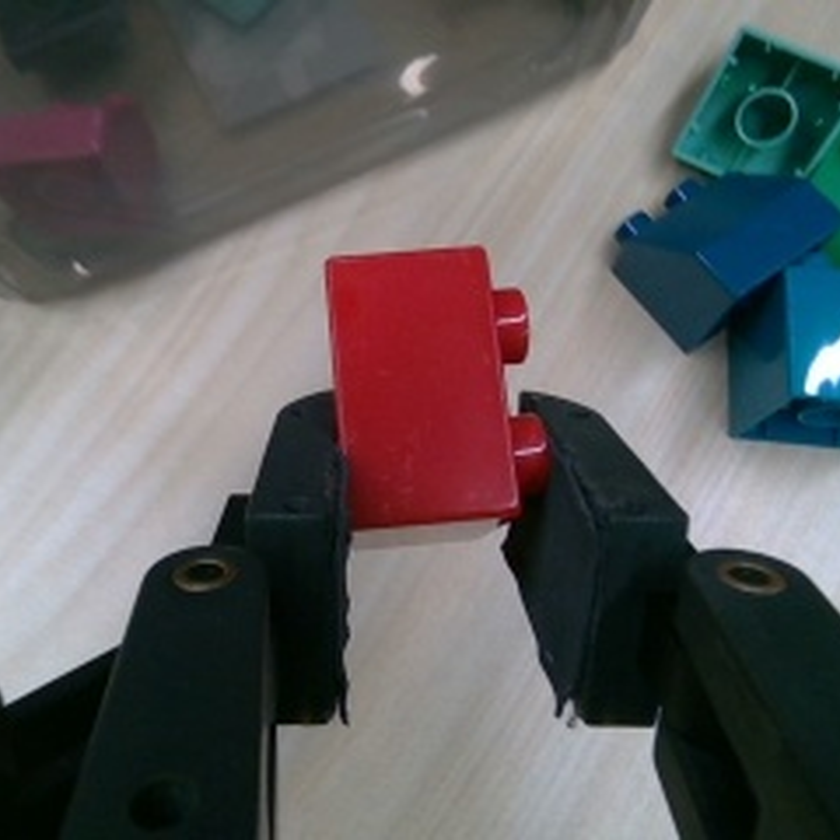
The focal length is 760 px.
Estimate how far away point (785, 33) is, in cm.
21.2
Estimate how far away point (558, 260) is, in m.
0.20
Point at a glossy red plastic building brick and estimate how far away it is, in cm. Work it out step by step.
Position in the image: (428, 330)
Edge pixels: (427, 254), (449, 519)
Span in pixels = √((449 − 427)² + (519 − 254)²) = 266 px
Real span ≈ 3.3 cm
Distance = focal length × real span / span in pixels = 760 × 3.3 / 266 = 9.4 cm
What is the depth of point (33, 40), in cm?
12.2
